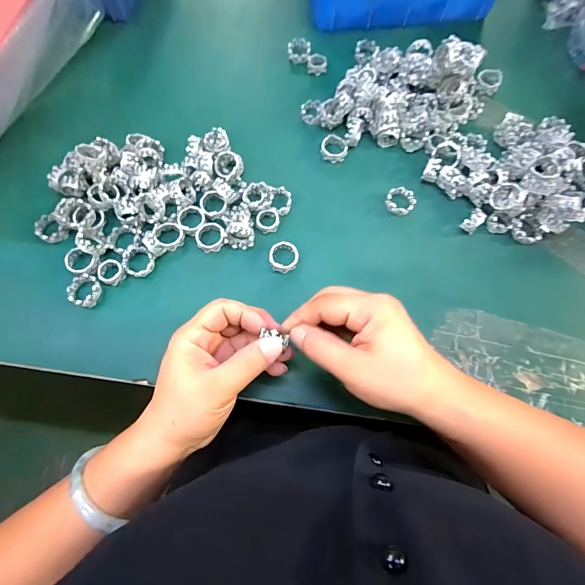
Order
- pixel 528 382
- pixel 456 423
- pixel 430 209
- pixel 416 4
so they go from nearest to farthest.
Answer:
pixel 456 423, pixel 528 382, pixel 430 209, pixel 416 4

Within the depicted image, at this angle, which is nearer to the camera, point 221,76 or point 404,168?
point 404,168

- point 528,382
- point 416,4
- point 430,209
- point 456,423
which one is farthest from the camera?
point 416,4

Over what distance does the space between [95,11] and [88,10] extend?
11 mm

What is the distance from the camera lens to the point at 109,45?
0.416 m

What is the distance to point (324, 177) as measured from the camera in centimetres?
36.4

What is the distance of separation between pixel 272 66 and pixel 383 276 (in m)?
0.301

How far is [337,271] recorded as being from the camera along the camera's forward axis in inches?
13.19

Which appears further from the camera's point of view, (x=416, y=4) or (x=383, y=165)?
(x=416, y=4)

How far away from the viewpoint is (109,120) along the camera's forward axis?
0.379 metres

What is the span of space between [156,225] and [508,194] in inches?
13.31

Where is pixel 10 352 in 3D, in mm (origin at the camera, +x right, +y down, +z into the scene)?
(-298, 63, 359)

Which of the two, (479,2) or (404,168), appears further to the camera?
(479,2)

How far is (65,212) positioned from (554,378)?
461 mm

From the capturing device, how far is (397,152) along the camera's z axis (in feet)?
1.230

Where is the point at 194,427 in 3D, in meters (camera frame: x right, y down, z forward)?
(-0.064, 0.087, 0.225)

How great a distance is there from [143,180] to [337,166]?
200 mm

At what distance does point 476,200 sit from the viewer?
347 mm

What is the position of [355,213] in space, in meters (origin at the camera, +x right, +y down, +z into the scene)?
(0.064, -0.081, 0.353)

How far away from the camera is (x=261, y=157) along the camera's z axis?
0.376 metres

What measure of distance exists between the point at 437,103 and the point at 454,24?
15.0 centimetres

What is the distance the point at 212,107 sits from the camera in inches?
16.12

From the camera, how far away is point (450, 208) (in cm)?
35.2
